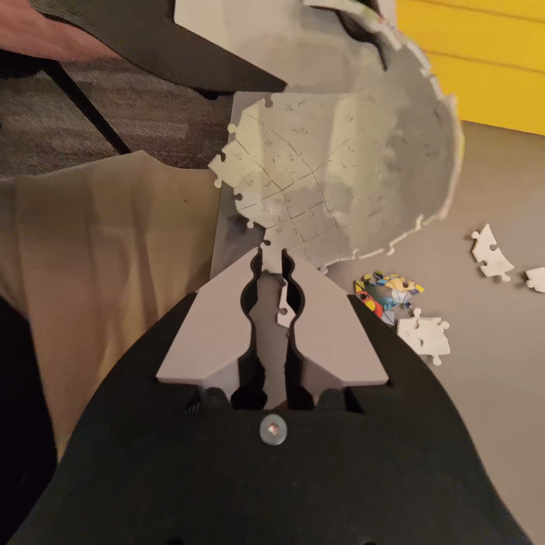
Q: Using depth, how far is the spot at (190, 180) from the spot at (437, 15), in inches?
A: Approximately 8.6 inches
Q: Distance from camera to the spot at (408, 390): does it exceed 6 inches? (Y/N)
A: N
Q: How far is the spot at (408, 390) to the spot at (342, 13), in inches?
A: Approximately 4.9 inches
